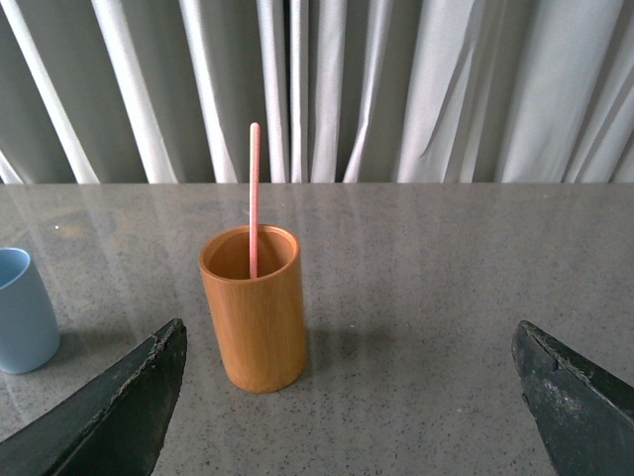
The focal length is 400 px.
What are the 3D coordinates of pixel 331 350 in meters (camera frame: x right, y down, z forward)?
(0.015, 0.109, 0.397)

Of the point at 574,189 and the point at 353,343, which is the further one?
the point at 574,189

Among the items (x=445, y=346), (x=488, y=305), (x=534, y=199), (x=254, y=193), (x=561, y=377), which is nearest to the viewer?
(x=561, y=377)

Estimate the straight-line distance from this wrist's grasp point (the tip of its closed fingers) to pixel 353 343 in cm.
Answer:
31.6

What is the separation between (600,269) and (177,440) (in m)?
0.519

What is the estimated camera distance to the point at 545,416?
0.287 ft

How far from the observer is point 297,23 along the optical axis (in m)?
0.557

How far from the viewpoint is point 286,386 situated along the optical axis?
1.188 ft

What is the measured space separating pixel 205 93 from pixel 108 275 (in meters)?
0.318

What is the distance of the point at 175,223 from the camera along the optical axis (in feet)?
2.002

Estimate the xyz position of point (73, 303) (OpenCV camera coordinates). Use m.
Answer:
(-0.287, 0.073, 0.462)

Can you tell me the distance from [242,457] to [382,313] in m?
0.206

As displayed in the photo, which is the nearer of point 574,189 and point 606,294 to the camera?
point 606,294

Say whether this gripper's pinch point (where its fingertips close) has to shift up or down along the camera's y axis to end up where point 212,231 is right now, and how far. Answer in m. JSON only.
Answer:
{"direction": "up", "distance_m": 0.038}

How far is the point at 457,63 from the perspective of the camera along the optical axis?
0.568m

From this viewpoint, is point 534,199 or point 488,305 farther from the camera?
point 534,199

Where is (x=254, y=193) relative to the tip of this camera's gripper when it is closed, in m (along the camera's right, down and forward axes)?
(-0.062, -0.064, 0.238)

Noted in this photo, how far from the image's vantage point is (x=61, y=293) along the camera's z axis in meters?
0.477

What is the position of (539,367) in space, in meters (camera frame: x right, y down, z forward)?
(0.051, 0.028, 0.089)

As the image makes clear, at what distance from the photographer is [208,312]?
446mm

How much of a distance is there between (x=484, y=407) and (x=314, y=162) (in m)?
0.478

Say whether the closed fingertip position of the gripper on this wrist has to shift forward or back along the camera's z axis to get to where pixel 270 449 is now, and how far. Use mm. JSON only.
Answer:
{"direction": "forward", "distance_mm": 213}

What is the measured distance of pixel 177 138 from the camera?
2.278 ft

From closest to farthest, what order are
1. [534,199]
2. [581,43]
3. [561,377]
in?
[561,377] → [581,43] → [534,199]

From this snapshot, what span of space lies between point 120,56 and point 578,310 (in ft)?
2.330

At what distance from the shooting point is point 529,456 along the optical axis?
0.999 ft
